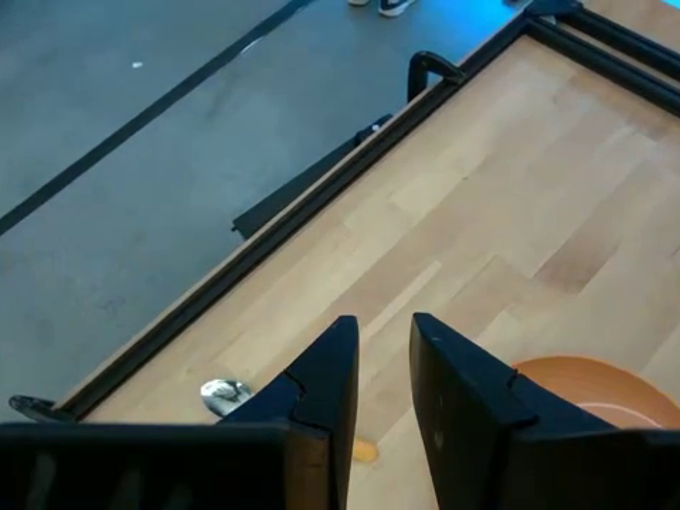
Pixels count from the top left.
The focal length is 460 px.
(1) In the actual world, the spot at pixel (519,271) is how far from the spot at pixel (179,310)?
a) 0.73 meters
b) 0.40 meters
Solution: b
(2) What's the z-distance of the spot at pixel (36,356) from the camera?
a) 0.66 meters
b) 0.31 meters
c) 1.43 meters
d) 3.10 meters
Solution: c
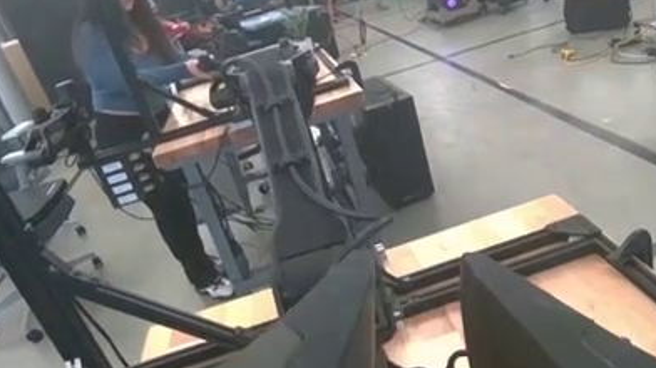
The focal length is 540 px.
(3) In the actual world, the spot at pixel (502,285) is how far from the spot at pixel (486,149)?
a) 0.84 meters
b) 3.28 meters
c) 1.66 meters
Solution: b
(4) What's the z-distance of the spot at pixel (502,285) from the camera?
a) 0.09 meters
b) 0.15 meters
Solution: a
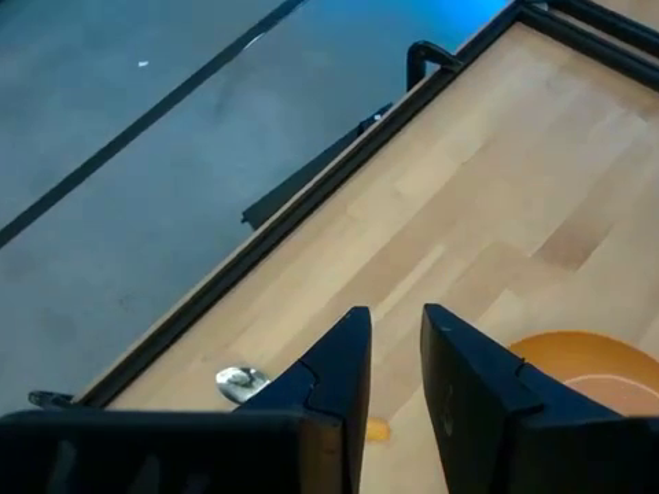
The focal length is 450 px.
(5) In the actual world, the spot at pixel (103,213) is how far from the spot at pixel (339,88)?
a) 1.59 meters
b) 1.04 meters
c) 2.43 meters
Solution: b
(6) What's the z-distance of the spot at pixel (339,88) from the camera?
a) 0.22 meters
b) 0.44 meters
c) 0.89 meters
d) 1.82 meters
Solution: d
